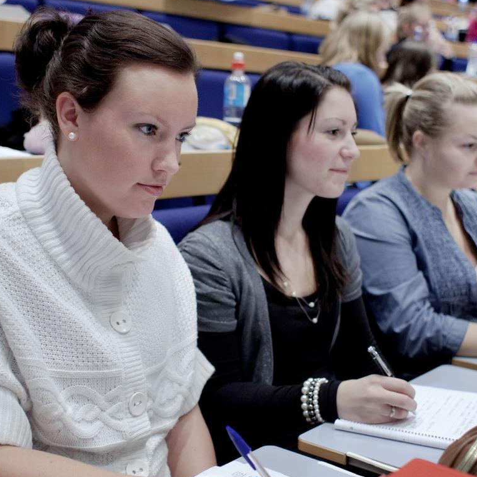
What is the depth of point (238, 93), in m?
2.88
